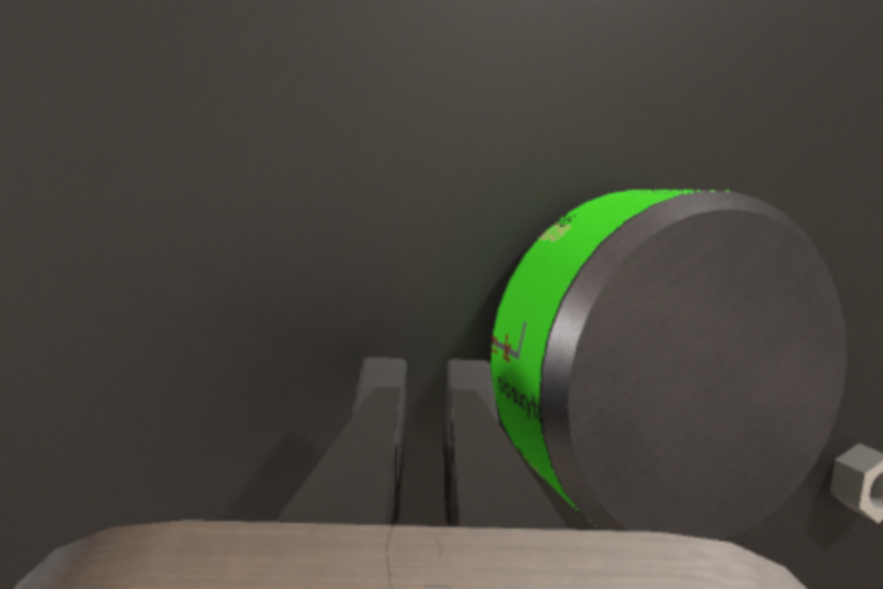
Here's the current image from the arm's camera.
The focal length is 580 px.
- fingers to the can at (671, 361) how far
- 5.4 centimeters
- How much must you move, and which ways, to put your fingers on the nut at (858, 481)?
- 13.7 centimeters to the right; 6.0 centimeters down; 3.9 centimeters forward
- How far away does the spot at (843, 44) sit from the point where this was shot?
- 17.8 centimeters
- Based on the hand-eye camera, up or down to aim at the spot at (843, 44)?
- up
- Which way, and how far, should the hand shift sideways to be centered on the spot at (843, 44)?
- 12.7 centimeters to the right
- How far off is the spot at (331, 233) from the hand's fingertips?
- 4.3 centimeters
